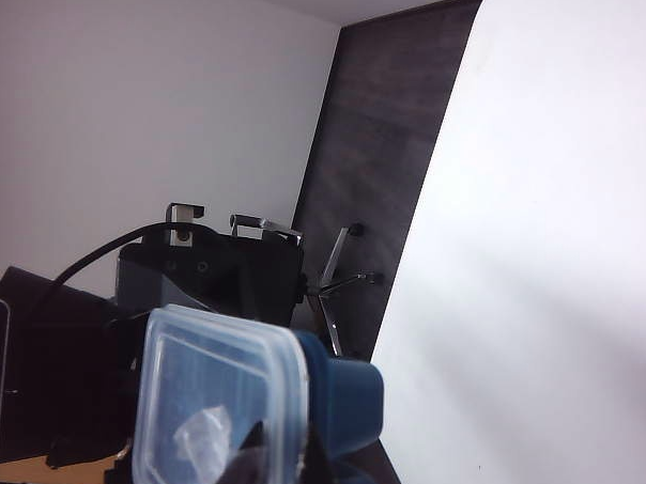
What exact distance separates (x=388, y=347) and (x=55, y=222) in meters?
2.292

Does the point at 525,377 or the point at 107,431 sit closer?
the point at 107,431

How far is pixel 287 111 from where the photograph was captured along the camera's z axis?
8.477 feet

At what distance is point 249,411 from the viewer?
0.390 feet

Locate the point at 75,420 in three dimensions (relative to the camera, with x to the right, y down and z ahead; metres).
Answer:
(-0.108, 0.078, 0.214)

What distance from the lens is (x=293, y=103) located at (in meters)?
2.581

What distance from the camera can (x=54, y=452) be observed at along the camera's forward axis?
0.215m

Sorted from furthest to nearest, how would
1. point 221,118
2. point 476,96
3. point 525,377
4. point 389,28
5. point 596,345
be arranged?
point 221,118 → point 389,28 → point 476,96 → point 525,377 → point 596,345

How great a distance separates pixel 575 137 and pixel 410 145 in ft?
4.873

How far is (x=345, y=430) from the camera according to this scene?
12.2cm

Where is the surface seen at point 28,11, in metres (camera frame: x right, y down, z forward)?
(-1.229, -0.964, 2.042)

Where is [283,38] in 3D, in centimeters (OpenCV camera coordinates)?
(-19.5, -101.7, 244.5)

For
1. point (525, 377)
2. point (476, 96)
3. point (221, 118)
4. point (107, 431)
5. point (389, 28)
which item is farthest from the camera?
point (221, 118)

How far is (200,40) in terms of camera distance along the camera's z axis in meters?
2.304

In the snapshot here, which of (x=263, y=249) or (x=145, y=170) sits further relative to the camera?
(x=145, y=170)

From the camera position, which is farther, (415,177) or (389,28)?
(389,28)

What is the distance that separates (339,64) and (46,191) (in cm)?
163.7

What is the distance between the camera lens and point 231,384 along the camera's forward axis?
0.126 meters

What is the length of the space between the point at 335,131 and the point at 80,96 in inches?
48.21

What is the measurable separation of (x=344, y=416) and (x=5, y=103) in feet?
8.273

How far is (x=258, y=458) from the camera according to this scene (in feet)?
0.270

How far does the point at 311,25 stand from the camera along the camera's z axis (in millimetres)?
2478

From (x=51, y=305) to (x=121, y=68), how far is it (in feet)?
7.401
